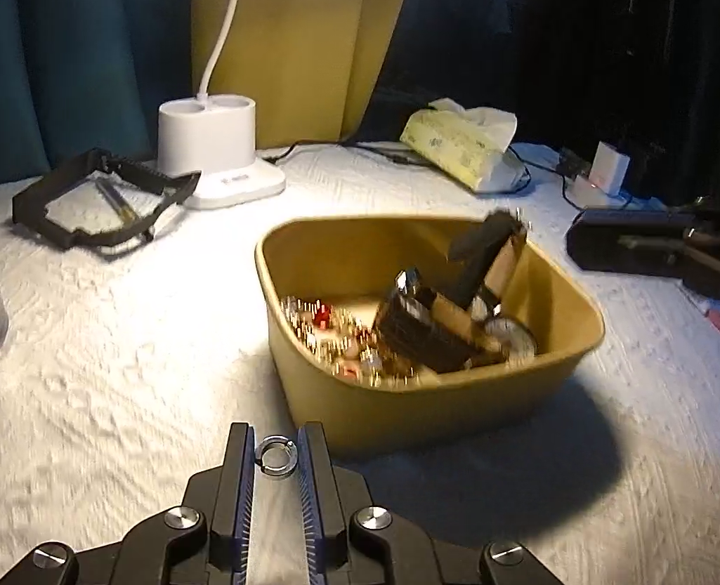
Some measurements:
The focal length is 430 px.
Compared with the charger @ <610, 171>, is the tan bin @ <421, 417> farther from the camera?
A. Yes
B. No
B
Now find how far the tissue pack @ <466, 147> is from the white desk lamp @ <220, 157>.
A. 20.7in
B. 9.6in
B
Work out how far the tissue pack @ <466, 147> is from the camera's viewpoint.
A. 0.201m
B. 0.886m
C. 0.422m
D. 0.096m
C
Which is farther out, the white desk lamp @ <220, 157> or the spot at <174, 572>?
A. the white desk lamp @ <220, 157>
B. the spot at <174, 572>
A
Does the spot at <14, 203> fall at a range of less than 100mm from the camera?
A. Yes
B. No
B
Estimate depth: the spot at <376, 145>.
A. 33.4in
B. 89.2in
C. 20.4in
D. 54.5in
C
